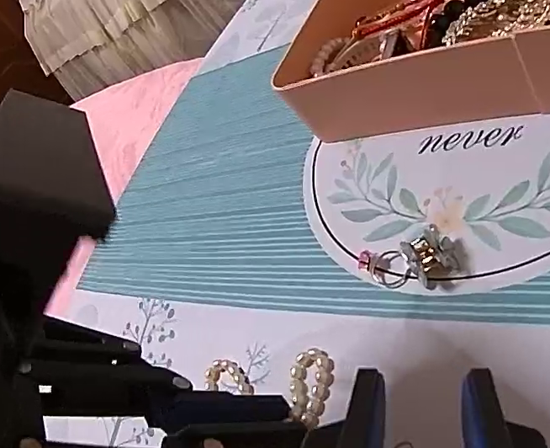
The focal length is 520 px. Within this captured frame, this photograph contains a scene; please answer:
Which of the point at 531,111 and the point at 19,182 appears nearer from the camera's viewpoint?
the point at 19,182

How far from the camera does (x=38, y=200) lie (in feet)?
0.277

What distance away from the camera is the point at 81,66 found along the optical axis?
2114 millimetres

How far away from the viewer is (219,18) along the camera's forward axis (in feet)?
4.953

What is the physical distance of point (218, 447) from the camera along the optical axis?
6.37 inches

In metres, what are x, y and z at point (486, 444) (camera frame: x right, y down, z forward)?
(0.037, 0.041, 0.083)

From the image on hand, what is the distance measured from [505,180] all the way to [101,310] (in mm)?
296

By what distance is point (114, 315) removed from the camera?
35.3cm

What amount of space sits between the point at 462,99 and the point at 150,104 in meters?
0.790

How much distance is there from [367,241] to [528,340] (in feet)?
0.311

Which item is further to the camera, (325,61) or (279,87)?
(325,61)

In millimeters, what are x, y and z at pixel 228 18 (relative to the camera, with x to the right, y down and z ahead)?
(-171, -621, 1495)

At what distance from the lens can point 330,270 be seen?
242 millimetres

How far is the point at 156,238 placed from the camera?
0.369 metres

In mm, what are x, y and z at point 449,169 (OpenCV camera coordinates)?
(81, -26, 230)

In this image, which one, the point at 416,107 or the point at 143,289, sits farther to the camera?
the point at 143,289

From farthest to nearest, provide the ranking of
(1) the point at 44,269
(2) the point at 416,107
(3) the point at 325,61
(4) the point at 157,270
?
(4) the point at 157,270 → (3) the point at 325,61 → (2) the point at 416,107 → (1) the point at 44,269

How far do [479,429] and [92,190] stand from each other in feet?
0.289

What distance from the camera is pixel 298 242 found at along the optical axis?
0.268 m

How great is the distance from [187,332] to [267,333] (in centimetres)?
6.4

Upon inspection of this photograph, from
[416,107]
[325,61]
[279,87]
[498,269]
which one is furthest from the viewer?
[325,61]

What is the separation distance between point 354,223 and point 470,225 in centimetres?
6.2

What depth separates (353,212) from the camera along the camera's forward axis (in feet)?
0.835
